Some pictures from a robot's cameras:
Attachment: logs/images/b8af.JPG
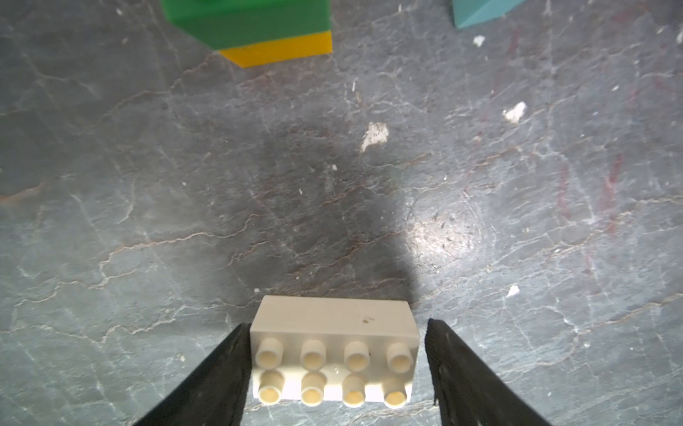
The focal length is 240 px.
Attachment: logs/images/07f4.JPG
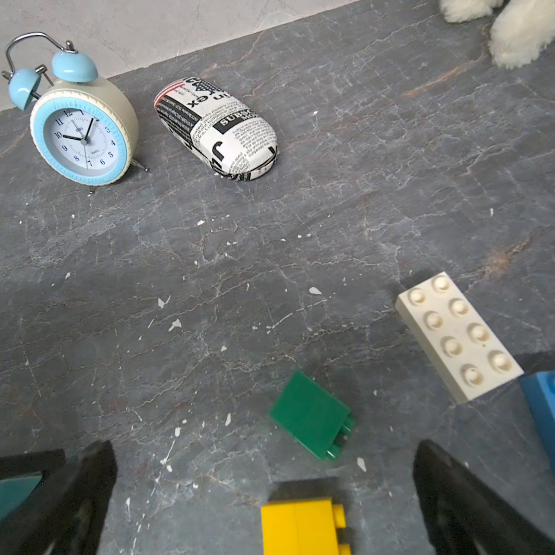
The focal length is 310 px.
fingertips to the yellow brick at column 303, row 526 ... 10 cm
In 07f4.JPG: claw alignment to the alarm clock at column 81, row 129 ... Left 17 cm, then up 7 cm
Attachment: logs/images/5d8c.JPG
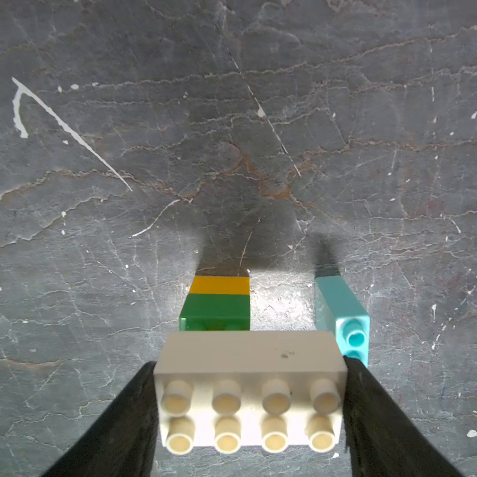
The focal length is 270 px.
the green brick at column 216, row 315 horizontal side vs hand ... Left
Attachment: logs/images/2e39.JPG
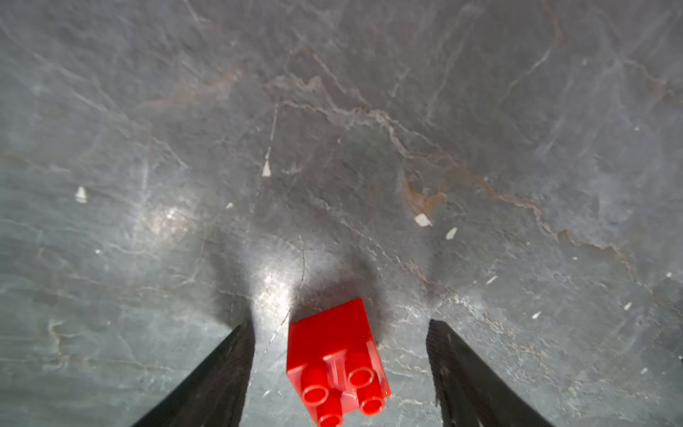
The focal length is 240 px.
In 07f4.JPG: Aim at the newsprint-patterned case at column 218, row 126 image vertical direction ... Up
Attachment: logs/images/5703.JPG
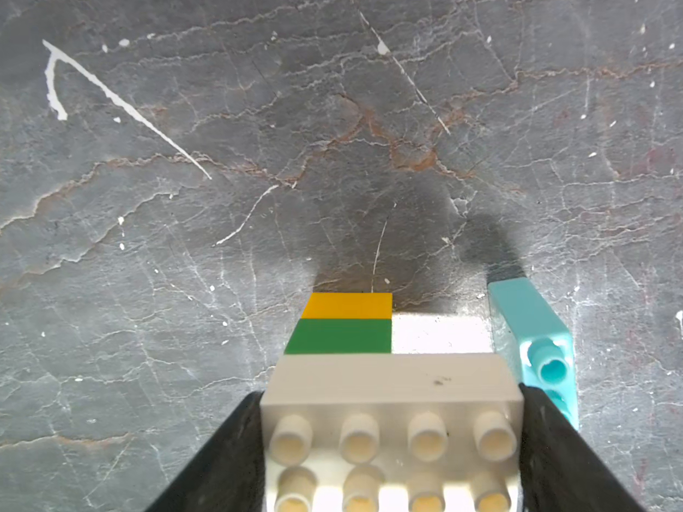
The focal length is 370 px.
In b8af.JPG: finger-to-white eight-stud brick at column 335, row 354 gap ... 1 cm
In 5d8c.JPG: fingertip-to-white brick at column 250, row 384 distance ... 1 cm
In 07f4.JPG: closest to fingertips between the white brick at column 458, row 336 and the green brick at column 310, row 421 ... The green brick
